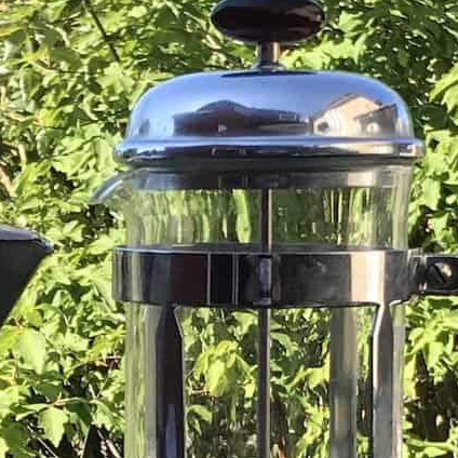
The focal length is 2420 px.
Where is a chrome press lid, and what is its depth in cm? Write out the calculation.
Location: (268, 102)
Endpoints: (131, 111), (398, 98)
Apparent size = √((398 − 131)² + (111 − 98)²) = 267 px
Real size ≈ 9.0 cm
Depth = focal length × real size ÷ apparent size = 2420 × 9.0 ÷ 267 = 81.6 cm
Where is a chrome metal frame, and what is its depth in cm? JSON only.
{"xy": [345, 389], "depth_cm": 87.5}
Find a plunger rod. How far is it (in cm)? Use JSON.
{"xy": [261, 453], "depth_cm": 86.6}
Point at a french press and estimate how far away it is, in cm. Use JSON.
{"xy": [291, 390], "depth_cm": 86.8}
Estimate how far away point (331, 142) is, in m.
0.806
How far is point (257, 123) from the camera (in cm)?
80.6
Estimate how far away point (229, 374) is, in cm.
86.8
